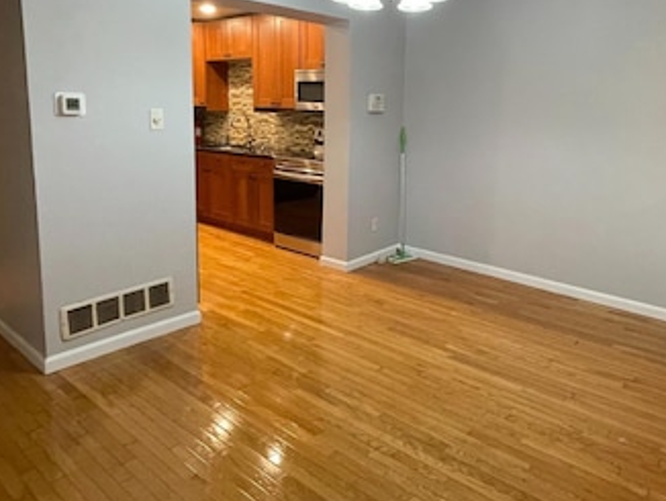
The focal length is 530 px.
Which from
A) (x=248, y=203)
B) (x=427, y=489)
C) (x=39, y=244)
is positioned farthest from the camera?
(x=248, y=203)

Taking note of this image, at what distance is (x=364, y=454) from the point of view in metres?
2.34

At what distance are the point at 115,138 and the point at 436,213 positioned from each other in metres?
2.80

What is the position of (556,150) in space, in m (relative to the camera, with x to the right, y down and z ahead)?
(1.74, -0.79, 3.86)

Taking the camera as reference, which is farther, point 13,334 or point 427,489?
point 13,334

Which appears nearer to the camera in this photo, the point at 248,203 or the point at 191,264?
the point at 191,264

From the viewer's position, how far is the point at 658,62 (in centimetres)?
323

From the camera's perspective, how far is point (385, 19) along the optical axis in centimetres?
433

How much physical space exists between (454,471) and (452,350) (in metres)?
1.05

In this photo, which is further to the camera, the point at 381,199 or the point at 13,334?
the point at 381,199

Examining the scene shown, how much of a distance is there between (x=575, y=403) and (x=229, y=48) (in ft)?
16.8

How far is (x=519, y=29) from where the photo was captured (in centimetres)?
382

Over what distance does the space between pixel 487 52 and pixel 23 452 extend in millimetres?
3881

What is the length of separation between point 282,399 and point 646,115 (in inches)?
117

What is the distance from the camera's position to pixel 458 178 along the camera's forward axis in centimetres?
450

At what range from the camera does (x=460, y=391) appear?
2790 mm

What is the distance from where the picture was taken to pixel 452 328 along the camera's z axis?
3502 mm

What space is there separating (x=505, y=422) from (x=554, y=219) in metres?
2.03

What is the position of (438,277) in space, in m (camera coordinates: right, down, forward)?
(0.91, 0.20, 4.48)

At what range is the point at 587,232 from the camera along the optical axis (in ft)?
12.6

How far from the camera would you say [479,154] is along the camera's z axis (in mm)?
4317

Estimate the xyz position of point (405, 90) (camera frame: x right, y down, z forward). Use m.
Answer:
(0.69, -1.50, 4.69)

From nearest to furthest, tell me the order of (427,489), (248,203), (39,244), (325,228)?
(427,489), (39,244), (325,228), (248,203)
